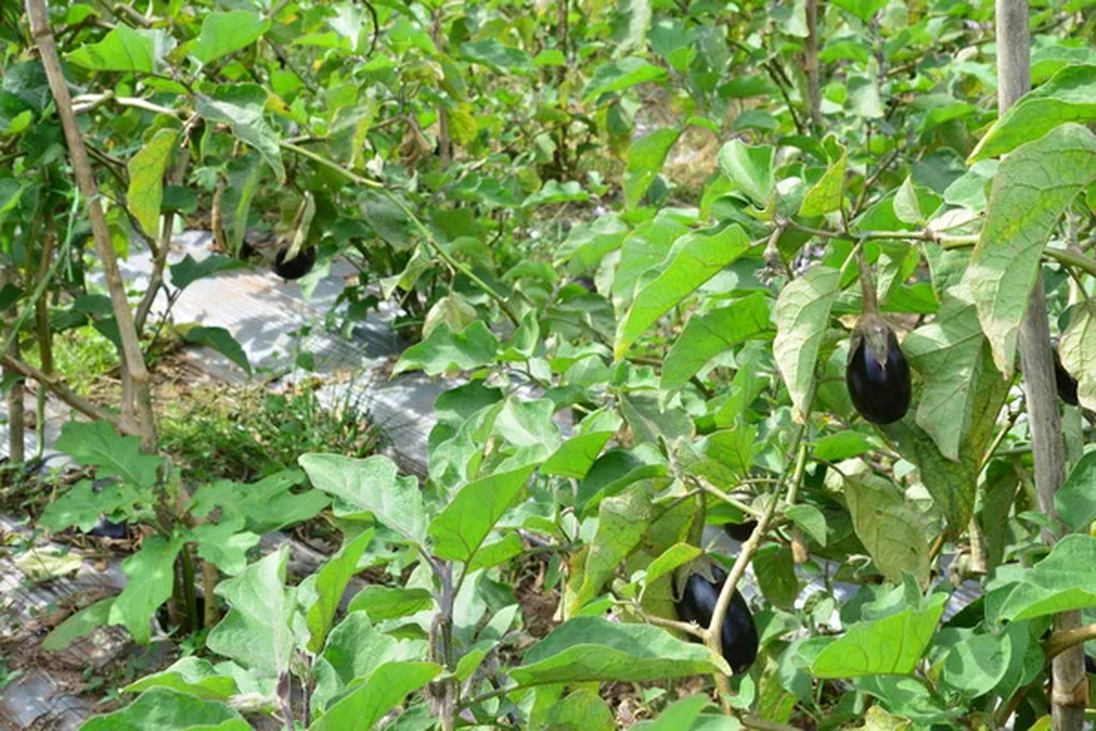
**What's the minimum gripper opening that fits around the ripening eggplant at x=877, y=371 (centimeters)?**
Close to 5.6 centimeters.

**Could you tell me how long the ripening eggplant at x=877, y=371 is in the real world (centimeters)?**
About 9.8 centimeters.

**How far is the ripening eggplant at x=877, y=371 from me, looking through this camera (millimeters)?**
The ripening eggplant at x=877, y=371 sits about 1755 millimeters away.

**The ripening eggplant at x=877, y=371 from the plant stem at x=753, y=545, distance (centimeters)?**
The distance is about 21.7 centimeters.

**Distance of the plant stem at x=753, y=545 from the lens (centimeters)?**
Estimated at 185.5 centimeters.

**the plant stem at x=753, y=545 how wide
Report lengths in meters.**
Around 0.014 meters across.

